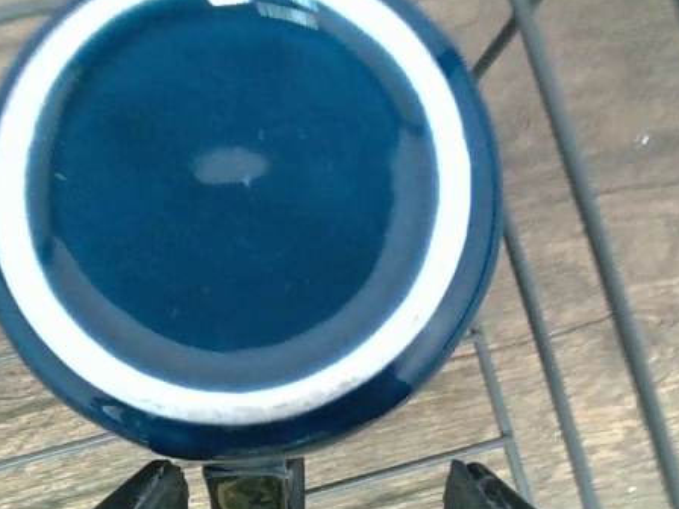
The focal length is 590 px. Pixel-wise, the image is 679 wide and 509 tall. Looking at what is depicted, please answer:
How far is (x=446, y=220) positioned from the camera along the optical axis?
8.6cm

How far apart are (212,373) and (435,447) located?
4.76 inches

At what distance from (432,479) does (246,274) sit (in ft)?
0.407

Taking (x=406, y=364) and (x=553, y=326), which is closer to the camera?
(x=406, y=364)

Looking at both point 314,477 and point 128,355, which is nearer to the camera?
point 128,355

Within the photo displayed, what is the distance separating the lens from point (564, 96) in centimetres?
21.2

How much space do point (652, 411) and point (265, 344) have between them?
16.0 centimetres

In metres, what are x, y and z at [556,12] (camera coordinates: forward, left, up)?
(0.217, -0.077, 0.085)

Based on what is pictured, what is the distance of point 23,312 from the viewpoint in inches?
3.36

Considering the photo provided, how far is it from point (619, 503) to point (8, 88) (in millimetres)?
201

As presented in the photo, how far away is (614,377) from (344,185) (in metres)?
0.145

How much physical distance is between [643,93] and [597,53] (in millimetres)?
21

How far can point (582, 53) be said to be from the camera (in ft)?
0.706

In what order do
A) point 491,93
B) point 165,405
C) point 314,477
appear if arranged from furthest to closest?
1. point 491,93
2. point 314,477
3. point 165,405

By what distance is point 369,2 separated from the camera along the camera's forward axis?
9.1 centimetres

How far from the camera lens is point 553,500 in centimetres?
18.7

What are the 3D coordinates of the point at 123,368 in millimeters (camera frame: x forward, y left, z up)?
(84, 32, -17)

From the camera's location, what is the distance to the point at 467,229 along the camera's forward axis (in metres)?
0.086

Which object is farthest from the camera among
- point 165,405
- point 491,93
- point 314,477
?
point 491,93

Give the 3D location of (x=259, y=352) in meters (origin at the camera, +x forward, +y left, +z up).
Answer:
(0.087, 0.012, -0.015)

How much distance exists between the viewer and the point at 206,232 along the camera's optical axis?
9.2 cm

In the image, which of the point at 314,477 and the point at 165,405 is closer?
the point at 165,405

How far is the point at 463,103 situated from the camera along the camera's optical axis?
0.089 m
